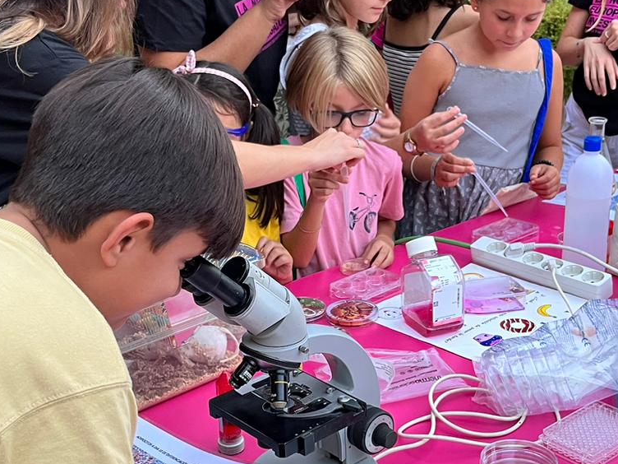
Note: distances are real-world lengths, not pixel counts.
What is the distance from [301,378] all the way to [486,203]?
1.67 m

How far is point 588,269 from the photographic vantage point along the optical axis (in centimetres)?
226

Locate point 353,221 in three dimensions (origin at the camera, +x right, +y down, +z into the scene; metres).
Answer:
(0.13, -0.03, 2.77)

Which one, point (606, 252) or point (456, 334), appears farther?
point (606, 252)

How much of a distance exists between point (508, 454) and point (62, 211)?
0.88 meters

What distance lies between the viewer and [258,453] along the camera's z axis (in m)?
1.69

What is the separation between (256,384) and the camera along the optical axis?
154 cm

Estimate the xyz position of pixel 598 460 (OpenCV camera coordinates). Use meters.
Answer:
(0.50, 0.39, 1.60)

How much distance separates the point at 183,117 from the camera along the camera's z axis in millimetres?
1130

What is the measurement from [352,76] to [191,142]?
1567 mm

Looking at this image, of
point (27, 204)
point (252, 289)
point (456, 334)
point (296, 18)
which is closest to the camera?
point (27, 204)

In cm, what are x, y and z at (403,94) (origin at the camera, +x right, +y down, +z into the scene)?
(33, -47, 325)

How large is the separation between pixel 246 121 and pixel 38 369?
60.9 inches

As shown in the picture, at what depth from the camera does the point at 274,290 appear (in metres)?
1.36

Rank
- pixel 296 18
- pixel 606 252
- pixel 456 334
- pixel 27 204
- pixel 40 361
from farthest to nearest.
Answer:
pixel 296 18
pixel 606 252
pixel 456 334
pixel 27 204
pixel 40 361

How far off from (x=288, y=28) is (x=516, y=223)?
3.27 ft

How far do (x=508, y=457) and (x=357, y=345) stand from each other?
12.4 inches

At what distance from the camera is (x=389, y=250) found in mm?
2581

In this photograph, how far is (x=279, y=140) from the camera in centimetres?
274

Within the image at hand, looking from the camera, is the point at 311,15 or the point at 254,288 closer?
the point at 254,288

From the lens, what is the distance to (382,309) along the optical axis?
2230 mm

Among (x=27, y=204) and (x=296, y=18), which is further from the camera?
(x=296, y=18)

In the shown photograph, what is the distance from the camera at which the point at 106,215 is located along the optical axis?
109 cm
